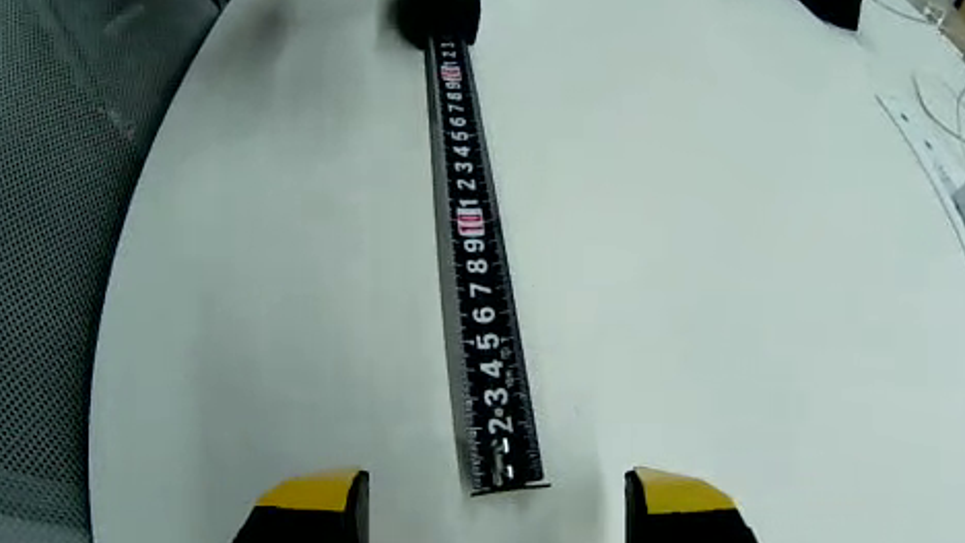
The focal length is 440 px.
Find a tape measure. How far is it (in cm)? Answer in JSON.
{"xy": [487, 360], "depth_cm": 14.6}
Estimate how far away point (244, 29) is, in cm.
27.7
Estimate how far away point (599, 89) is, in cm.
22.4
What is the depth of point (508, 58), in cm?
23.7
